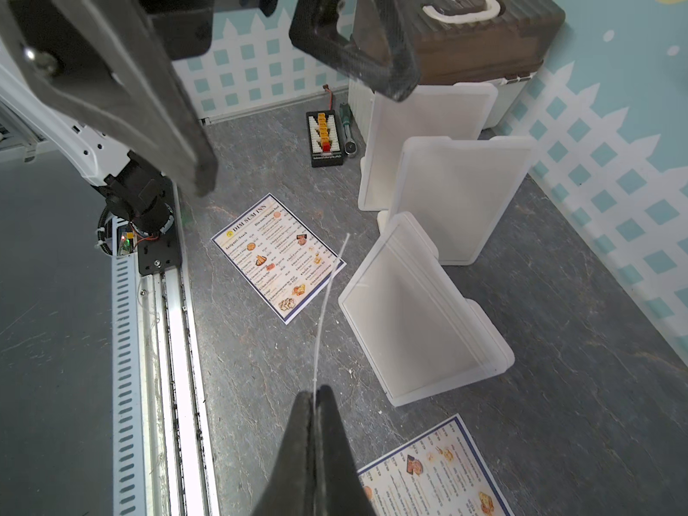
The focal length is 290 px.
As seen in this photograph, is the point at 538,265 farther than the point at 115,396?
Yes

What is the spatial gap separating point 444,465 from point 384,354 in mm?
152

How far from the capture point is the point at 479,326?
29.0 centimetres

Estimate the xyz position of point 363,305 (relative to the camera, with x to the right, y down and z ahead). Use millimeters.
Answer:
(26, 64, 435)

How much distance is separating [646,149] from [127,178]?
808 mm

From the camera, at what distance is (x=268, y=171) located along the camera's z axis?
0.59 m

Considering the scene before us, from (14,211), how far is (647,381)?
1.12 m

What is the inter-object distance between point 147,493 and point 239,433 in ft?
0.42

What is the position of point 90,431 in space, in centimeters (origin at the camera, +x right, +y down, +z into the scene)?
(-35.6, 22.7, 37.2)

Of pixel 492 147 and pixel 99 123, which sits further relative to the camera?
pixel 492 147

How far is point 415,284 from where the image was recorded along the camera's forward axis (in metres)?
0.34

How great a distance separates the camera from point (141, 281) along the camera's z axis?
1.525ft

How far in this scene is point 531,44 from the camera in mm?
542

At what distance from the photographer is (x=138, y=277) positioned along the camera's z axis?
46.8cm

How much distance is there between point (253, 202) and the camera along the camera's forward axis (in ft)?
1.82

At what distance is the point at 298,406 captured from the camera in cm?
8.5

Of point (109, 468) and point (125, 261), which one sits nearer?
point (109, 468)

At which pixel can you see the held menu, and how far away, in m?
[281, 256], 0.514 m
